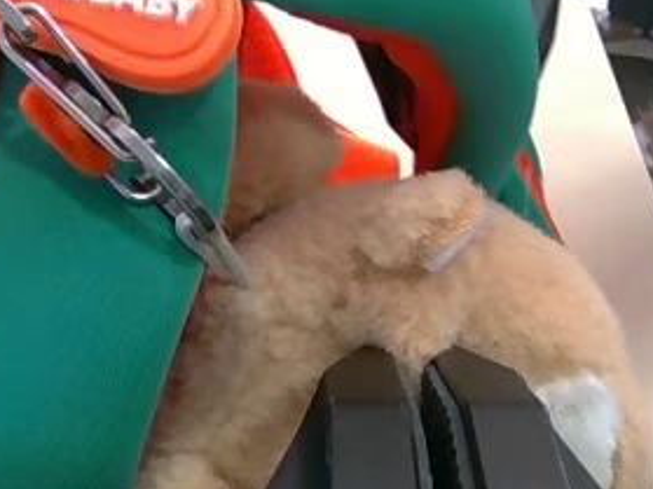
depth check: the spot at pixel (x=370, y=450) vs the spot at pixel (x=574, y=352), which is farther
The spot at pixel (x=574, y=352).
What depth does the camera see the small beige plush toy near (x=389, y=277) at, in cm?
10.2 cm.
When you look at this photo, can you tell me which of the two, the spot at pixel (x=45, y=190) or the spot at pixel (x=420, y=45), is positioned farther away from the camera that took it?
The spot at pixel (x=420, y=45).
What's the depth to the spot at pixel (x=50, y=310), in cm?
8.8 cm.
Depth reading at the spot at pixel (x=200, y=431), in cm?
9.7 cm.
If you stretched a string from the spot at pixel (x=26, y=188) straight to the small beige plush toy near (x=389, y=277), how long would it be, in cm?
3.9 cm.
